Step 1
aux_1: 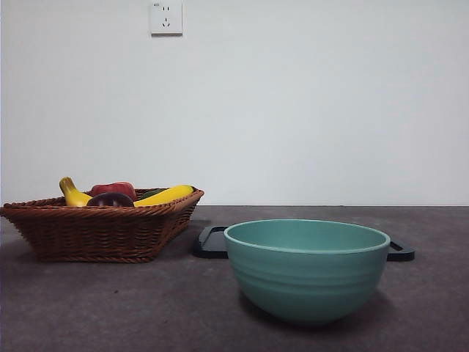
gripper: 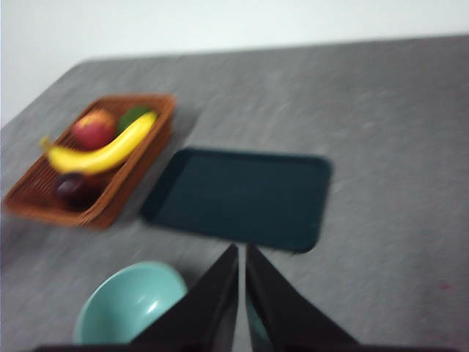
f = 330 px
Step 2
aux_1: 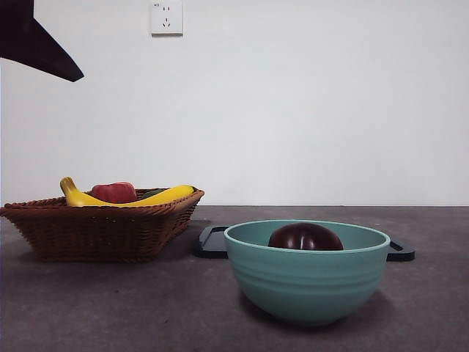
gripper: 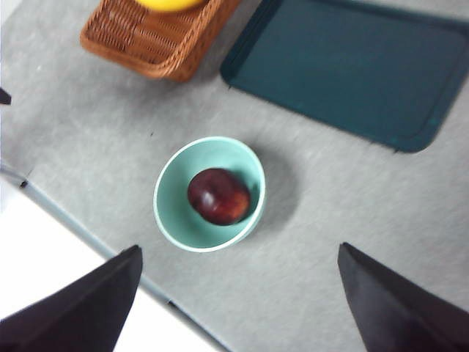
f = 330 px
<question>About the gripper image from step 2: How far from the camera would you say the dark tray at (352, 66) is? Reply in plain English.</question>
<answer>About 37.8 centimetres from the camera.</answer>
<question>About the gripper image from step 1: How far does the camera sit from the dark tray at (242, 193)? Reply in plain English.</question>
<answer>I'd estimate 48.2 centimetres.</answer>
